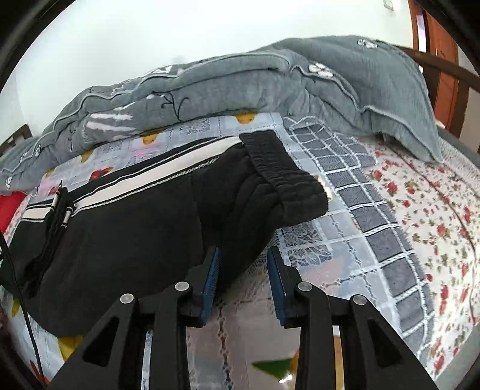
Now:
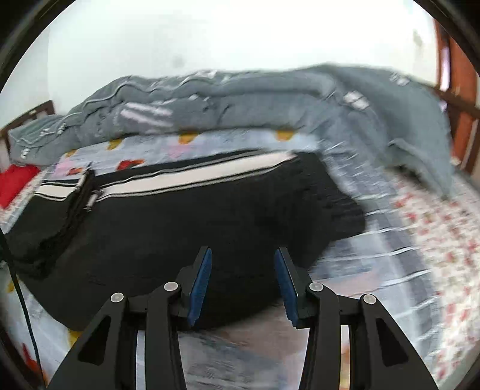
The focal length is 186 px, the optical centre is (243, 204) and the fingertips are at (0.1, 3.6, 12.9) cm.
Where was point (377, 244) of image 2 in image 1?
[349, 223]
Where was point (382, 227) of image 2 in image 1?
[355, 203]
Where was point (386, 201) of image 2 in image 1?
[361, 172]
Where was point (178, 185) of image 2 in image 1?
[137, 188]
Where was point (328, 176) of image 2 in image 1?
[287, 154]
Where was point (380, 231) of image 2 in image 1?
[352, 208]
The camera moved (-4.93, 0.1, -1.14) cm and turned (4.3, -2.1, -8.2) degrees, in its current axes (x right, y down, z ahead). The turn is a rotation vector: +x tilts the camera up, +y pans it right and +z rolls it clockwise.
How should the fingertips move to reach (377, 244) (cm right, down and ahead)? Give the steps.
Same point in image 1: (349, 223)
Lens distortion: too large to triangulate
Estimated depth ≈ 17.6 cm
Right of the camera ≈ 16.1 cm
Down from the camera ≈ 4.7 cm
Offset = (right, down, depth) - fingertips = (16.1, 4.7, 17.6) - (0.1, 3.6, 12.9) = (16.0, 1.1, 4.7) cm
Would the fingertips close on that exact spot? no
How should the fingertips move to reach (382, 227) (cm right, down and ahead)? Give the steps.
Same point in image 1: (355, 203)
Lens distortion: too large to triangulate
Estimated depth ≈ 19.5 cm
Right of the camera ≈ 18.5 cm
Down from the camera ≈ 3.1 cm
Offset = (right, down, depth) - fingertips = (18.5, 3.1, 19.5) - (0.1, 3.6, 12.9) = (18.4, -0.5, 6.6) cm
Would the fingertips close on that exact spot? no
